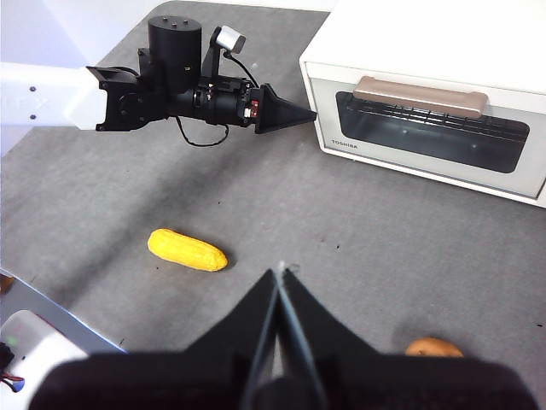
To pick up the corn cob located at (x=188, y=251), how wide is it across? 0.041 meters
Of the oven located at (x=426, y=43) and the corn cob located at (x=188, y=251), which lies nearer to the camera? the oven
